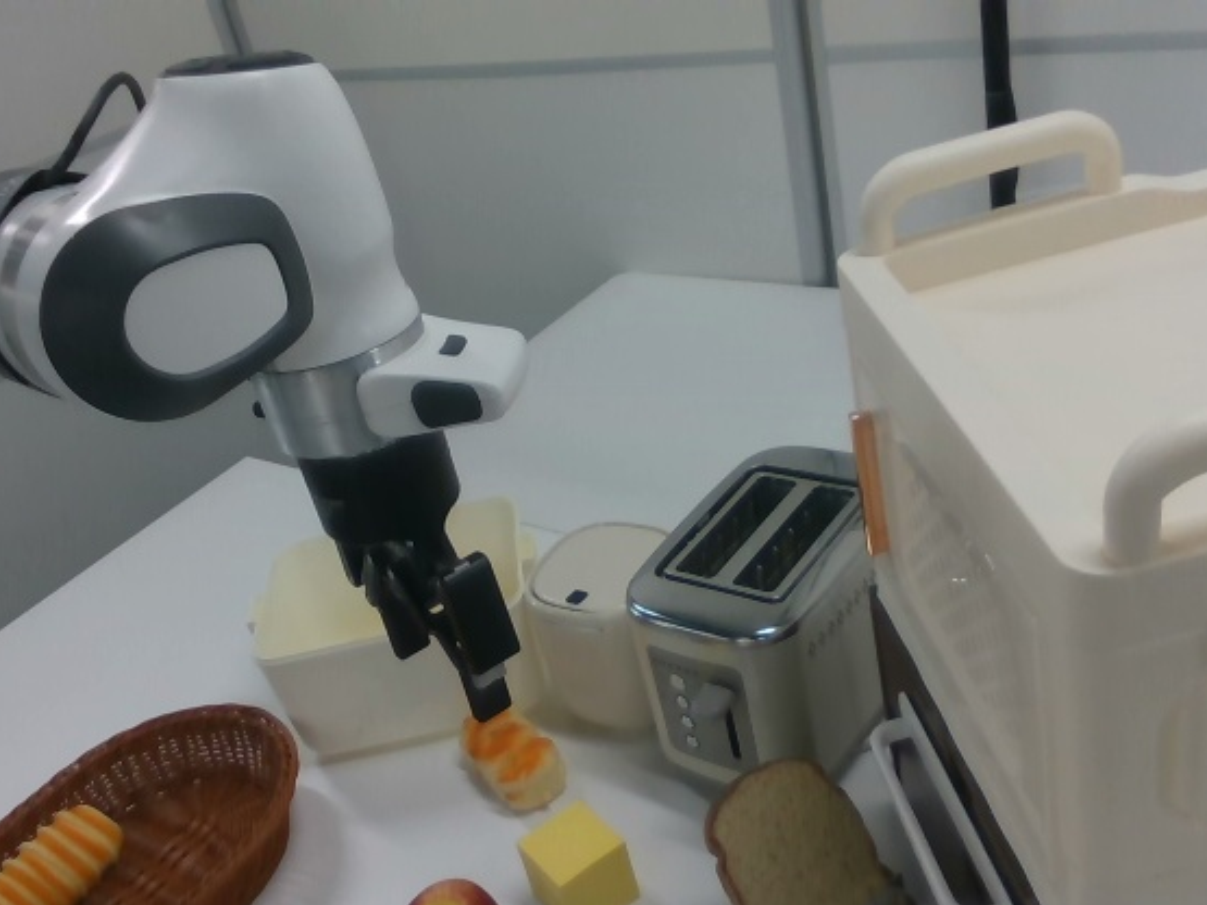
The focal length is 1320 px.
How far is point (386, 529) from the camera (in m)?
0.652
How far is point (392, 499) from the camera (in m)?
0.645
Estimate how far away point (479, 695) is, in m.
0.694
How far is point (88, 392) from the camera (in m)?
0.534
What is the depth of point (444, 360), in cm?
61.6
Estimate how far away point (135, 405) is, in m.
0.544
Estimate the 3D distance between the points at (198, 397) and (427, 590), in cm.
16.7
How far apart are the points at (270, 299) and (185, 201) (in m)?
0.051
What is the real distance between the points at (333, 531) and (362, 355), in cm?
10.4
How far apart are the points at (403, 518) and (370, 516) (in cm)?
1.6
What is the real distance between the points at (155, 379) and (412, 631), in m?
0.277
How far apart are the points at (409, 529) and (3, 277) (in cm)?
21.6
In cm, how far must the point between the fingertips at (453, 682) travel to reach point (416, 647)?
4.4
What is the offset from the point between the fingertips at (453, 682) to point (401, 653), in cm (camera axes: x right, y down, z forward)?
-3.3, -1.3, 2.7
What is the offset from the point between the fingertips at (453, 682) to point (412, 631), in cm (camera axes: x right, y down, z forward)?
-2.7, -2.6, 2.7
